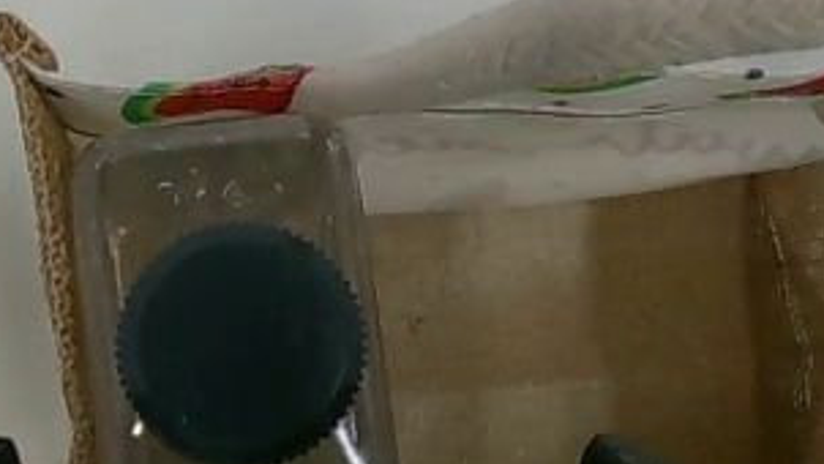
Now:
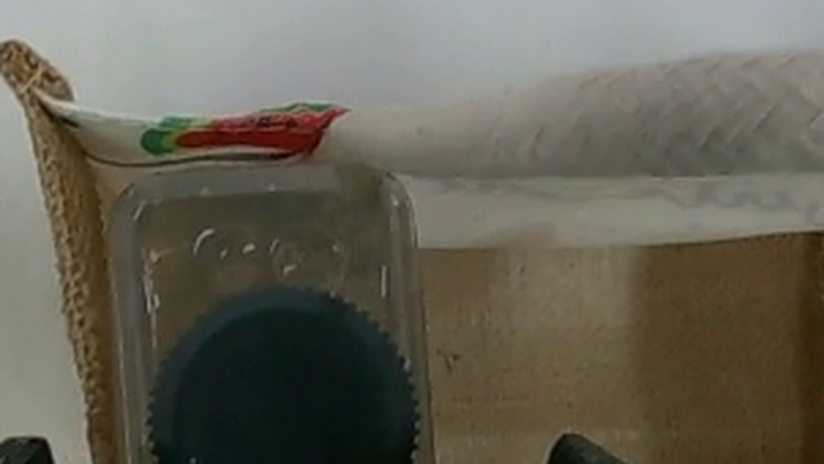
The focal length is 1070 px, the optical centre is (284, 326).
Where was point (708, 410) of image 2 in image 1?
[661, 355]
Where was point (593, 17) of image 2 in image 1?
out of view
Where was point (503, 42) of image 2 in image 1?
[450, 12]
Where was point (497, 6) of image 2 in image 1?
out of view
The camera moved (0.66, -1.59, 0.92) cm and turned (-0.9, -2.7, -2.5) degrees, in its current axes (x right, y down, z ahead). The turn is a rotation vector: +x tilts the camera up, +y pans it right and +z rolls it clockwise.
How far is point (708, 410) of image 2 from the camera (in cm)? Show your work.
Match in image 1: (661, 355)
Lens distortion: small
Corrected for the turn = (661, 355) rotated by (0.9, 2.7, 2.5) degrees = (717, 356)
Disparity in y = 356 − 410 = -54 px
Pixels from centre = 356 − 326 = 30 px
Depth = (focal length × move down − pixels from centre × move ahead) / disparity = (1070 × (-1.59) − 30 × 0.92) / (-54) = (-1701.3 − 27.6) / (-54) = -1728.9 / (-54) = 32.0 cm
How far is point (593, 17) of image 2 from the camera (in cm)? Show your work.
Match in image 1: out of view, so can't triangulate
Depth ≈ 33.0 cm
